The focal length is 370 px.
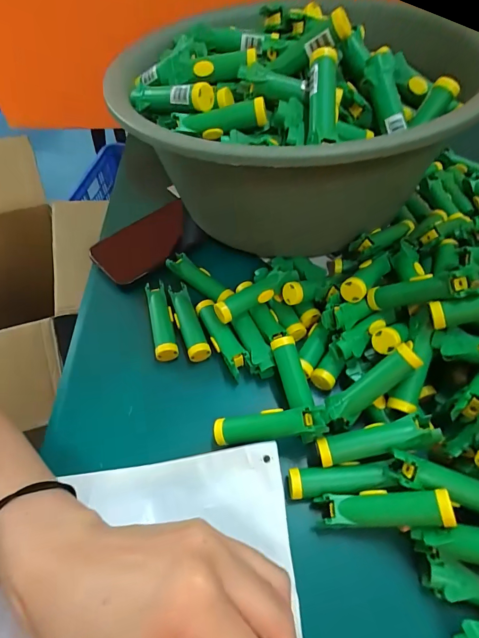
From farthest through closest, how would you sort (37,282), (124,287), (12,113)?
(37,282)
(12,113)
(124,287)

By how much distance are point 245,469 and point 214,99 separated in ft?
0.907

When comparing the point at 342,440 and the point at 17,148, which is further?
the point at 17,148

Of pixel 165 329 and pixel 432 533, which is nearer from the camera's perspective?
pixel 432 533

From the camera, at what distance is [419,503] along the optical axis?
0.718ft

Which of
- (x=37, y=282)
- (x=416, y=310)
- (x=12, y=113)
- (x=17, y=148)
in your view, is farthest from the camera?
(x=17, y=148)

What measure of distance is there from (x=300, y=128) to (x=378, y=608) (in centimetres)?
33.1

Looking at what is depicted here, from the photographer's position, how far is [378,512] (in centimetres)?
22.6

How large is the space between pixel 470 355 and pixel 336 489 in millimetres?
129

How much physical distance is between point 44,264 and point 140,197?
33.8cm

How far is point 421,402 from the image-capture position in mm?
283

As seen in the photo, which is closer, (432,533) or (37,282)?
(432,533)

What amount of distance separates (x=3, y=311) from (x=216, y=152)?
60.5 centimetres

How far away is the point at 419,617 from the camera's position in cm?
22.0

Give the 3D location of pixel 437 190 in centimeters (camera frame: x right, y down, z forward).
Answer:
(23.2, -15.0, 42.7)

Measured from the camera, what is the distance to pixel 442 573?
0.701 ft

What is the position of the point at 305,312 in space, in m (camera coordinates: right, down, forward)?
(0.058, -0.006, 0.321)

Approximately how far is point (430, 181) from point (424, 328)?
0.834ft

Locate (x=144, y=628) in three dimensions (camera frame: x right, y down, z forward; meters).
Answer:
(-0.037, 0.120, 0.142)

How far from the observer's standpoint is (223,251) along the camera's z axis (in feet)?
1.278

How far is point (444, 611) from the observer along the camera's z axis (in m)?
0.215

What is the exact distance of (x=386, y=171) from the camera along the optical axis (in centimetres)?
27.1

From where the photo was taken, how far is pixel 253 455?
0.247 m
